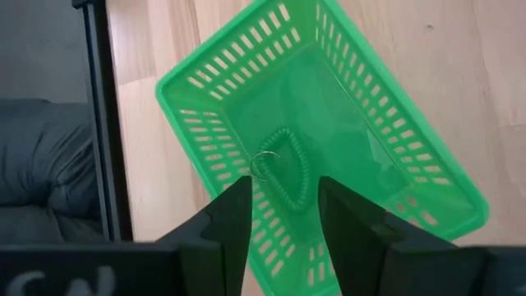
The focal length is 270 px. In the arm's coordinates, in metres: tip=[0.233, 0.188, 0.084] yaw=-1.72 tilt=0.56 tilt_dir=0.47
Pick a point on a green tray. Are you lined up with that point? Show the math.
Green tray: at (285, 90)
Going straight down, the gripper lands at: (314, 183)
Gap right in the image: about -0.019 m
Gap up in the image: about 0.064 m
Image right, in the arm's axes = (cos(yaw), sin(yaw)) = (cos(-1.72), sin(-1.72)) = (-0.149, -0.989)
Image up, in the arm's axes = (-sin(yaw), cos(yaw)) = (0.989, -0.149)
Move = gap right * image right + gap up * image up = -0.019 * (-0.149, -0.989) + 0.064 * (0.989, -0.149) = (0.066, 0.009) m
New position = tip + move = (0.233, 0.188) + (0.066, 0.009) = (0.299, 0.197) m
Length of the move = sqrt(0.066^2 + 0.009^2) = 0.067 m
Lined up (within 0.02 m)? 0.067 >= 0.02, so no
